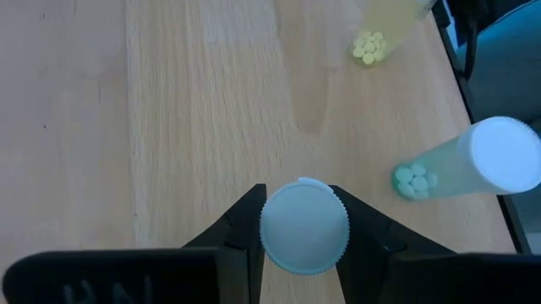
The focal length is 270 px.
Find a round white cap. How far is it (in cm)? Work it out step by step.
Location: (305, 223)
Endpoints: (283, 186), (325, 269)
Span in the image = √((325 - 283)² + (269 - 186)²) = 93 px
Physical span ≈ 2.6 cm
Depth = focal length × physical span / span in the image = 270 × 2.6 / 93 = 7.5 cm
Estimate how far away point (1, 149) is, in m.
0.188
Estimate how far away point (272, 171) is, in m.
0.149
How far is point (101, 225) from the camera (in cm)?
17.9
